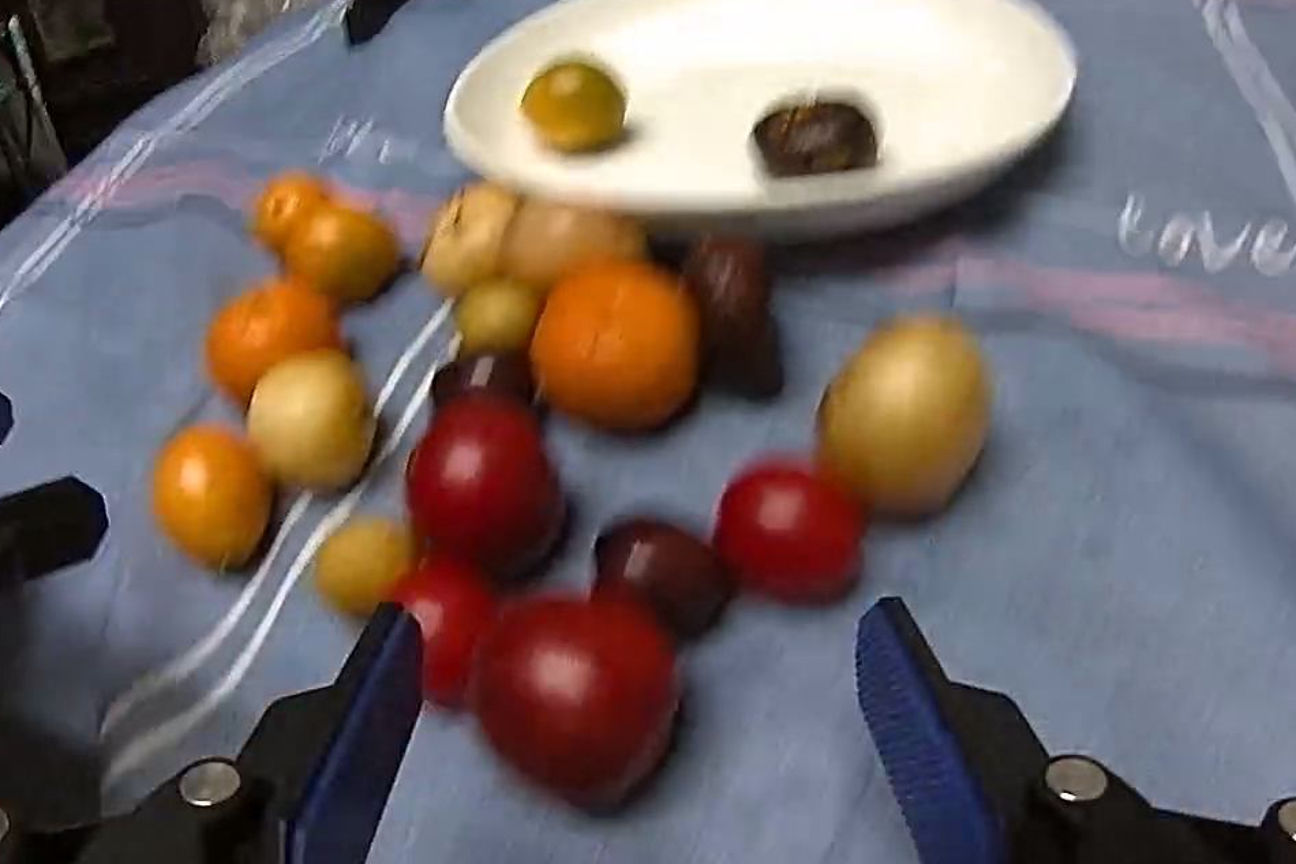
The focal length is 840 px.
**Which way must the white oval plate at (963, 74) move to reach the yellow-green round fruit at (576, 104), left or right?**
Left.

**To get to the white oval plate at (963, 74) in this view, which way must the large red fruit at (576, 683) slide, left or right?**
Right.

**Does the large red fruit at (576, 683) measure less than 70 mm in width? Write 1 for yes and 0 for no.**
1

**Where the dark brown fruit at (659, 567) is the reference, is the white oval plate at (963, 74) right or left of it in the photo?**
Right.

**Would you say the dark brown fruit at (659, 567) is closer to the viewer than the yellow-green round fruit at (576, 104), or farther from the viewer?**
Closer.

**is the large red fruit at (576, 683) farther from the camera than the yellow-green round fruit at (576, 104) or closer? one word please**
Closer.

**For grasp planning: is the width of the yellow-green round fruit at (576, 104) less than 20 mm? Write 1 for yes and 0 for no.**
0

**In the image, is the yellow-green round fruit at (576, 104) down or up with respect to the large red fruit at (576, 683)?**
Up.

